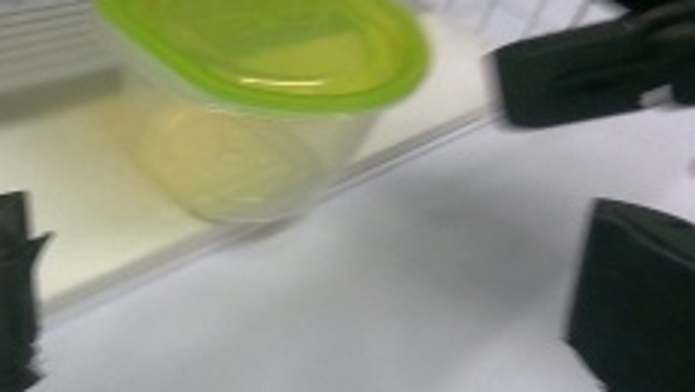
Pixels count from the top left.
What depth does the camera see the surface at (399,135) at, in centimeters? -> Depth: 29.8 cm.
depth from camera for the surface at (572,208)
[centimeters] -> The surface at (572,208) sits about 32.2 cm away.
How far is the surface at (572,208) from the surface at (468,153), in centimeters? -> Roughly 5.2 cm in a straight line.
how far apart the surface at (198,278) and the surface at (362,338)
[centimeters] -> Best guess: 5.9 cm.
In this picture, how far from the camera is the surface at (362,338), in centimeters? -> Its depth is about 22.4 cm.
